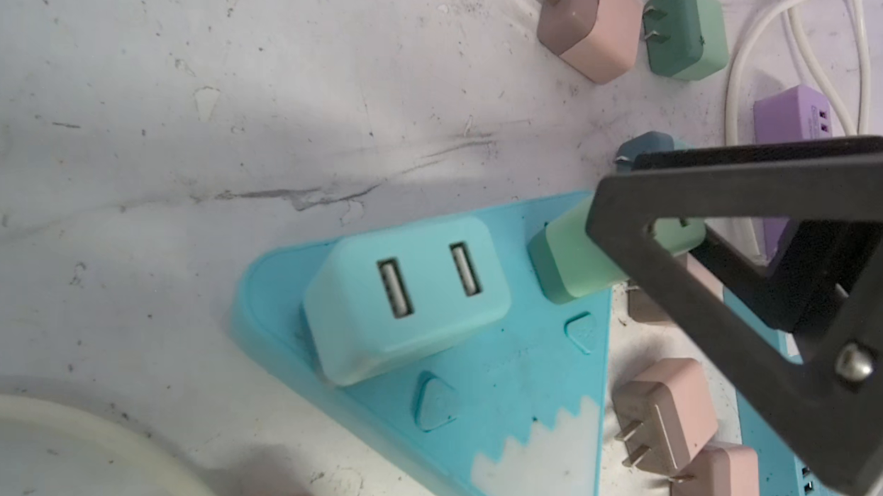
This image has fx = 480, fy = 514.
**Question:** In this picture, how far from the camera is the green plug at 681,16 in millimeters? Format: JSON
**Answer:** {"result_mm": 268}

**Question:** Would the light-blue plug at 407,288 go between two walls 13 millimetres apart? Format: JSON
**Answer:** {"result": false}

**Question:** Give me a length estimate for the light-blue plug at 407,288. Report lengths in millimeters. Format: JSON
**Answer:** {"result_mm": 46}

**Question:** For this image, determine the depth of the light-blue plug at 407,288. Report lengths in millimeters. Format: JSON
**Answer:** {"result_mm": 103}

